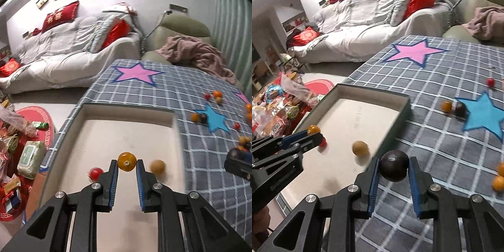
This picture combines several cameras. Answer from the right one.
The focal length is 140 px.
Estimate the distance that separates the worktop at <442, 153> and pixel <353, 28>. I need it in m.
1.645

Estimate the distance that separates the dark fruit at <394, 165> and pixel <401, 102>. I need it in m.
0.180

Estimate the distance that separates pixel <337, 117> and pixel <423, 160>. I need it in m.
0.214

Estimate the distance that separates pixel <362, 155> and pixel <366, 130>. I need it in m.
0.059

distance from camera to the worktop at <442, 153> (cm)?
20.2

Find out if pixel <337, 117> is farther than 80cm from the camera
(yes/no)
no

